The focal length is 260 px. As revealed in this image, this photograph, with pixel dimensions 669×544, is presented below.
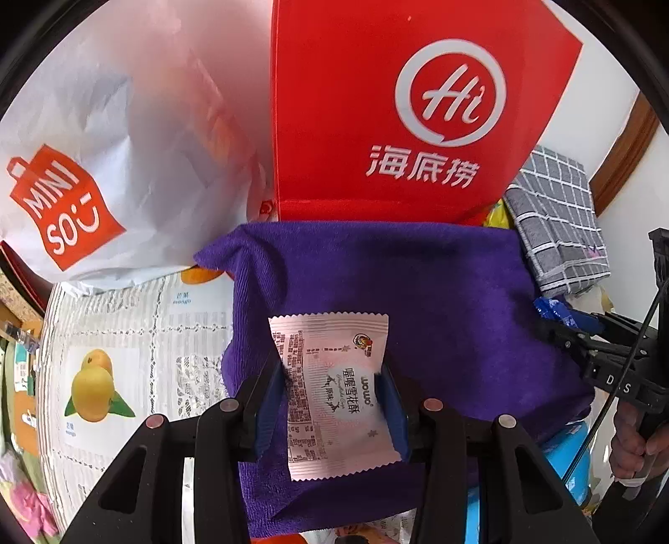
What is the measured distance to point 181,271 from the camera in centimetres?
20.4

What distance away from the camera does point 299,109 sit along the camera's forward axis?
12.2cm

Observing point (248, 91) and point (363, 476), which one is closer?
point (363, 476)

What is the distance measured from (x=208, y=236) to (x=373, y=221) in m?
0.134

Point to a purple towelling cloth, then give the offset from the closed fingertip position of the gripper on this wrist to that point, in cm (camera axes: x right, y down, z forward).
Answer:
(439, 293), offset (9.9, -3.2, 8.8)

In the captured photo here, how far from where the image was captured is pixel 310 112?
0.412ft

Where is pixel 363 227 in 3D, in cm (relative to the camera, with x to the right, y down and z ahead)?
(2.8, -5.1, 20.5)

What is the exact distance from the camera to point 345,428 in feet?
0.314

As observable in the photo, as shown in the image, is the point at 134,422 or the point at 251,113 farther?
the point at 251,113

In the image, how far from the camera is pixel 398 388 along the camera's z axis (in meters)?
0.082

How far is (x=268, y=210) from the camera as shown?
23.8 cm

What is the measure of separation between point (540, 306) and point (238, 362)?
282 millimetres

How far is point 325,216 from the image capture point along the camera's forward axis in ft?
0.677

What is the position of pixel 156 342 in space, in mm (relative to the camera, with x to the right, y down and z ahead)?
(-139, 41, 169)

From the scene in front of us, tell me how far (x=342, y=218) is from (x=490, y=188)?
0.479ft

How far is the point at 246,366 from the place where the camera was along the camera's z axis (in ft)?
0.470

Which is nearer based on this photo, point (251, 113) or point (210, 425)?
point (210, 425)

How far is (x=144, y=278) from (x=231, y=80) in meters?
0.201
